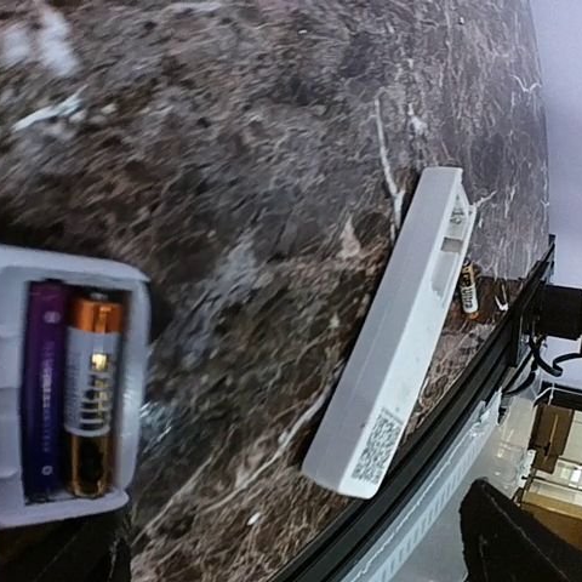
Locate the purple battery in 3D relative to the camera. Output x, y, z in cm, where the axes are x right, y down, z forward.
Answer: [-4.2, 0.2, 6.5]
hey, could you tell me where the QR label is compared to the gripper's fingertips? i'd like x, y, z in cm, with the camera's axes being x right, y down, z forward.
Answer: [3.0, 1.3, 5.5]
